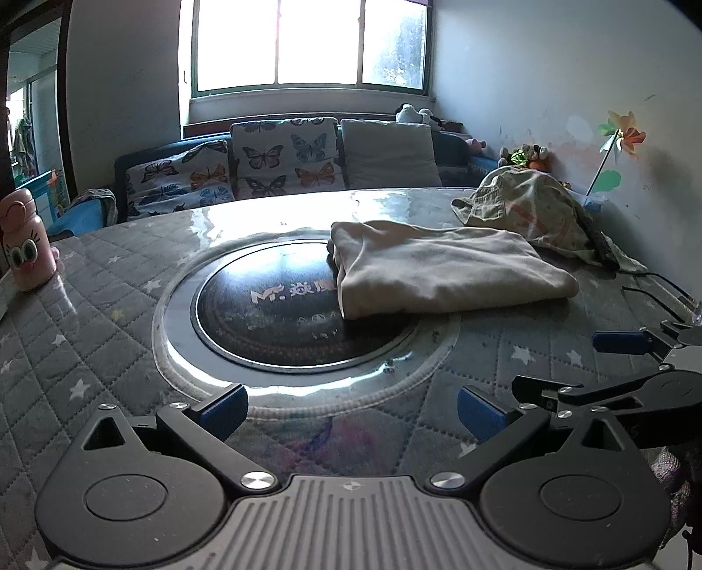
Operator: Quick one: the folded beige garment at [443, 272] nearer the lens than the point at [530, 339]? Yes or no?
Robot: no
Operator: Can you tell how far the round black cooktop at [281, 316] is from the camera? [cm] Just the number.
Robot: 30.3
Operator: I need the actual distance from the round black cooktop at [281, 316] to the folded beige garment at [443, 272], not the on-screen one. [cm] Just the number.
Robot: 17.3
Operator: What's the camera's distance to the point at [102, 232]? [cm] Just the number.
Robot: 49.2
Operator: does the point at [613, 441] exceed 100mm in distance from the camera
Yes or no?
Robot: no
